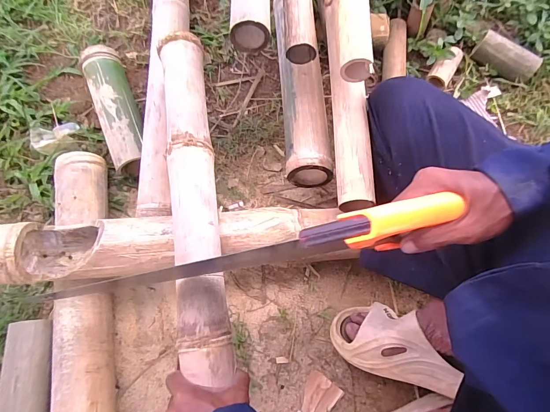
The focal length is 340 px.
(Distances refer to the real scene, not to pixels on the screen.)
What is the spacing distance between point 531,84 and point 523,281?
730mm

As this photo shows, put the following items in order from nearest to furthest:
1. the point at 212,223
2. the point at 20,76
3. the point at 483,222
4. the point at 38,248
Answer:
the point at 483,222
the point at 212,223
the point at 38,248
the point at 20,76

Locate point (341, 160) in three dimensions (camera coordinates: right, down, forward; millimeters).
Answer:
(104, -70, 531)

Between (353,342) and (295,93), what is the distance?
442 millimetres

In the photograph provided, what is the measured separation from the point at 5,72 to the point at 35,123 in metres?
0.147

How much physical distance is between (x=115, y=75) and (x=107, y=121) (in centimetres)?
11.3

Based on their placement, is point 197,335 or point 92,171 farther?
point 92,171

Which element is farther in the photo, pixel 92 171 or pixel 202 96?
pixel 92 171

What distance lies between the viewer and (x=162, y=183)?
0.596m

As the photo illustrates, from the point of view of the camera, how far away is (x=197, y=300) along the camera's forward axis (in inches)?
16.64

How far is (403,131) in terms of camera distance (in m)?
0.492

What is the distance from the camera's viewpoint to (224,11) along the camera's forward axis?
843 mm

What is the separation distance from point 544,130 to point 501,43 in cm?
21.4

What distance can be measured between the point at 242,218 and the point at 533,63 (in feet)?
2.438

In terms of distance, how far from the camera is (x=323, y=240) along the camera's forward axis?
1.076 feet

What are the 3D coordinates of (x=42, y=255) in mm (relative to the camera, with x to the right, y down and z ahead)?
(-369, 79, 542)

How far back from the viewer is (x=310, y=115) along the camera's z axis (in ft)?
1.994

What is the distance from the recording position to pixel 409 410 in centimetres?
52.8

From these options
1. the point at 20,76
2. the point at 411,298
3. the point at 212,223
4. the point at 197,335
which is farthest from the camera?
the point at 20,76

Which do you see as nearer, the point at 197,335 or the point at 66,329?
the point at 197,335

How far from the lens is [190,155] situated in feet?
1.615

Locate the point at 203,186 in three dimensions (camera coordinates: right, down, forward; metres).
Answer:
(-0.101, -0.028, 0.483)

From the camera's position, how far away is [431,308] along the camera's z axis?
1.686 ft
